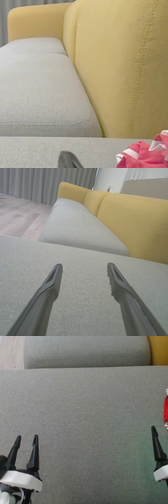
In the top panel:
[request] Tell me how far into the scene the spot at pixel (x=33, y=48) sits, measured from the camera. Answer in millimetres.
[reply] approx. 1919 mm
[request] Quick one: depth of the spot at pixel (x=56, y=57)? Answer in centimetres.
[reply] approx. 144.9 cm
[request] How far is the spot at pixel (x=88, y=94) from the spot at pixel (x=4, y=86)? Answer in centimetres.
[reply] approx. 30.9 cm
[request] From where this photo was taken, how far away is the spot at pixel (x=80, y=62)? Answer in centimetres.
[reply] approx. 129.3 cm
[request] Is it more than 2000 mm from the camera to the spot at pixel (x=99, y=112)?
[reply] no
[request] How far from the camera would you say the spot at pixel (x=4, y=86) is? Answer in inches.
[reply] approx. 31.3 in
